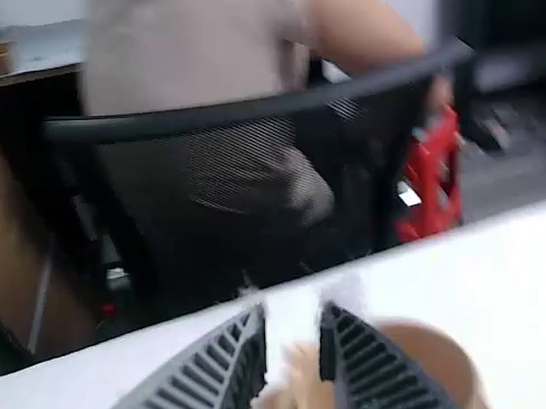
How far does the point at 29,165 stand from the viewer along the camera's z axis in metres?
1.656

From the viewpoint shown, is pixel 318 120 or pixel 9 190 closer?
pixel 318 120

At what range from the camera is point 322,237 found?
814mm

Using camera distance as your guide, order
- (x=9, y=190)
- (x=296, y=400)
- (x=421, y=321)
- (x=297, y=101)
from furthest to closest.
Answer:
(x=9, y=190)
(x=297, y=101)
(x=421, y=321)
(x=296, y=400)

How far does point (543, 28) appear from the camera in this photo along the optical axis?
91.13 inches

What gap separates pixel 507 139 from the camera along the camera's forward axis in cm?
232.2

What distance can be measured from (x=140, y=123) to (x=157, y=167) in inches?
2.70

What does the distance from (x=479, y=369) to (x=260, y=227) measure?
39.7 cm

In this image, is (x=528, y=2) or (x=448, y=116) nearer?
(x=448, y=116)

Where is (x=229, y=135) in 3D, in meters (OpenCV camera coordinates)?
(-0.052, -0.083, 0.613)

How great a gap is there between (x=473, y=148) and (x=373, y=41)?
71.18 inches

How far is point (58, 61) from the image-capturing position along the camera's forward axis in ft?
4.827

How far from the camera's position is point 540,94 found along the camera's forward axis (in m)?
2.629

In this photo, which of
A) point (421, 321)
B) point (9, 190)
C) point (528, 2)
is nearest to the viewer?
point (421, 321)

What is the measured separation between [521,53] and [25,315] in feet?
7.902

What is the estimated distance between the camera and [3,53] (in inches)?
57.50

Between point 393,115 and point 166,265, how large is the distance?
0.399 m

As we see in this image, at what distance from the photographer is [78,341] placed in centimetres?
153.0

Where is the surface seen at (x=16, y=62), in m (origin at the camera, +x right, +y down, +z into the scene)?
(-0.730, -0.404, 1.498)

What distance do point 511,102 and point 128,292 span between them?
2.411 metres

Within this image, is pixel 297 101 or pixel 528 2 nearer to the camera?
pixel 297 101

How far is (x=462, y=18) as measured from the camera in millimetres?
2281

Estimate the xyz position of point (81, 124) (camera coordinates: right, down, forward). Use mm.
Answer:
(-208, -87, 566)
